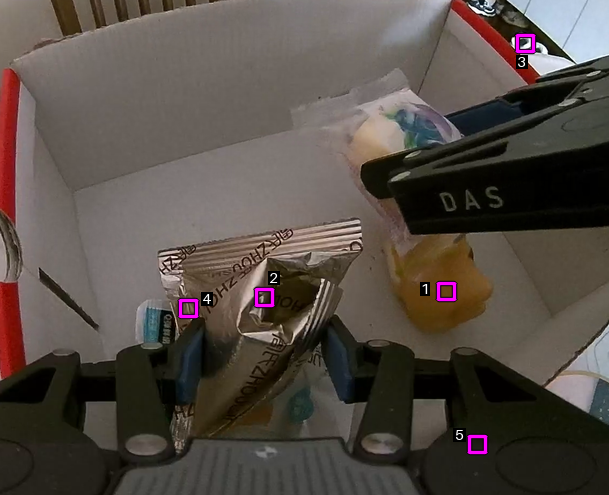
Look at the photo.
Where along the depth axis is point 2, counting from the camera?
135 millimetres
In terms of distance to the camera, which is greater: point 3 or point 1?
Point 3
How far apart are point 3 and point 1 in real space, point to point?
2470 millimetres
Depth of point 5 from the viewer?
59 millimetres
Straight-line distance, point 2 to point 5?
90 millimetres
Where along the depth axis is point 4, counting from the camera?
145 millimetres
